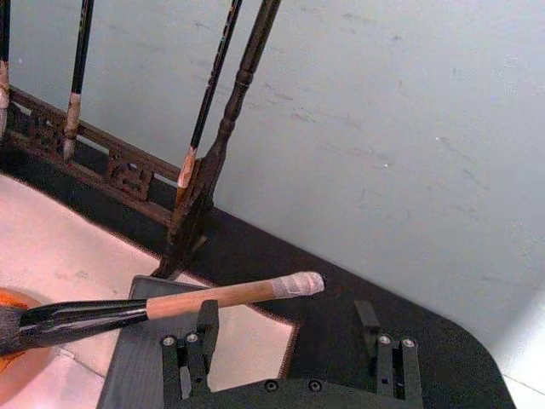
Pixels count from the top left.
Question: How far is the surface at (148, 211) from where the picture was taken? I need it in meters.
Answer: The depth is 0.318 m.

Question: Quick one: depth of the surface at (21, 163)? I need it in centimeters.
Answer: It's about 39.0 cm away.

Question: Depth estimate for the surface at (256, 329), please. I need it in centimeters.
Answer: That's 31.2 cm.

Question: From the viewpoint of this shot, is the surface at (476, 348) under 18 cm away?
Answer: No

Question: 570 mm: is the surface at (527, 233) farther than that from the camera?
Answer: No

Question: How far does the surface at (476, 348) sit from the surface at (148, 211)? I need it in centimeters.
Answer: Straight line: 40.9 cm.

